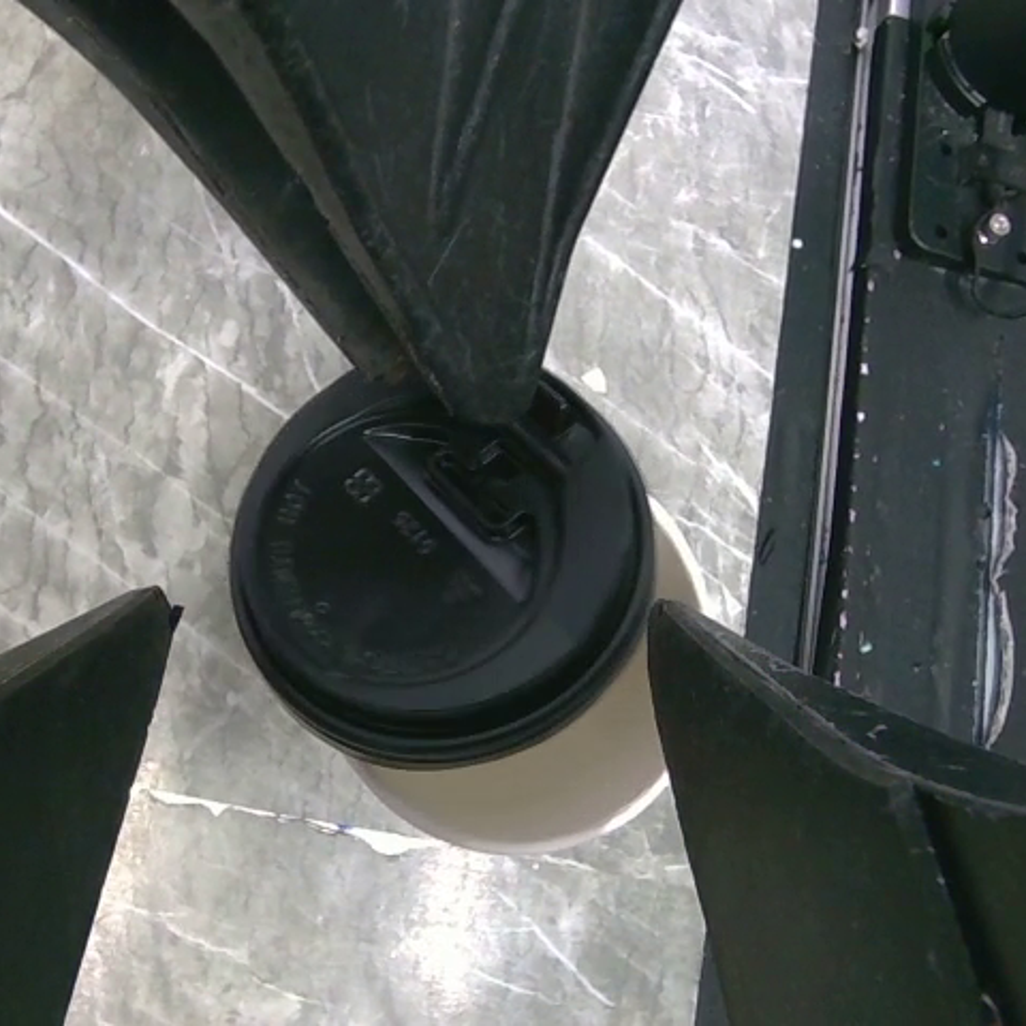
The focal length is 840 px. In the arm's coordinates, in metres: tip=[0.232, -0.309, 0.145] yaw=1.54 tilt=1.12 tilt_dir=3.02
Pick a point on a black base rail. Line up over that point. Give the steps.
Black base rail: pixel (954, 428)
Where the gripper would land: (398, 622)
Error right in the image ≈ 0.243 m
Error up in the image ≈ 0.100 m
Image right, in the arm's axes = (cos(yaw), sin(yaw)) = (cos(1.54), sin(1.54)) = (0.031, 1.000)
Image up, in the arm's axes = (-sin(yaw), cos(yaw)) = (-1.000, 0.031)
Move = error right × image right + error up × image up = 0.243 × (0.031, 1.000) + 0.100 × (-1.000, 0.031) = (-0.092, 0.246) m
Goal = tip + move = (0.232, -0.309) + (-0.092, 0.246) = (0.140, -0.063) m
Distance to move = √((-0.092)² + 0.246²) = 0.263 m
Lined up already (within 0.02 m)? 0.263 ≥ 0.02, so no
